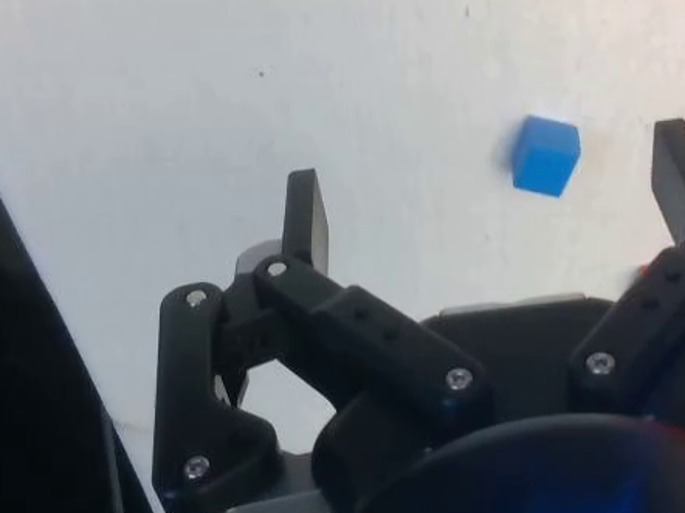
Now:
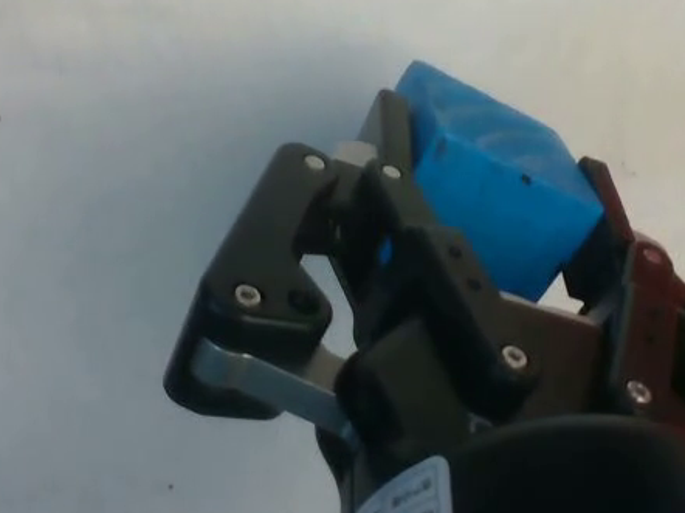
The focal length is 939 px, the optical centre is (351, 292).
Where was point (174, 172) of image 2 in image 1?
out of view
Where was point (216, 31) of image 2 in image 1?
out of view
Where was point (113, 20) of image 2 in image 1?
out of view
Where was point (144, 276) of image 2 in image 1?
out of view
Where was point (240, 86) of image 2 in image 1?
out of view
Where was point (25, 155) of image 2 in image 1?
out of view
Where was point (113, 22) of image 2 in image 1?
out of view
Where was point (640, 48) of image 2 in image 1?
out of view
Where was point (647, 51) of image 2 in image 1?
out of view
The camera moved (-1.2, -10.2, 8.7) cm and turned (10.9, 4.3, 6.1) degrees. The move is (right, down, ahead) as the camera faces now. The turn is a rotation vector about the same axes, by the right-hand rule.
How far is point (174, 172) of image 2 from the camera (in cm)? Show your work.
In image 1: out of view, so can't triangulate
Estimated depth ≈ 35.2 cm
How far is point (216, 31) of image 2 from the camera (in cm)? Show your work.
In image 1: out of view, so can't triangulate
Estimated depth ≈ 32.5 cm
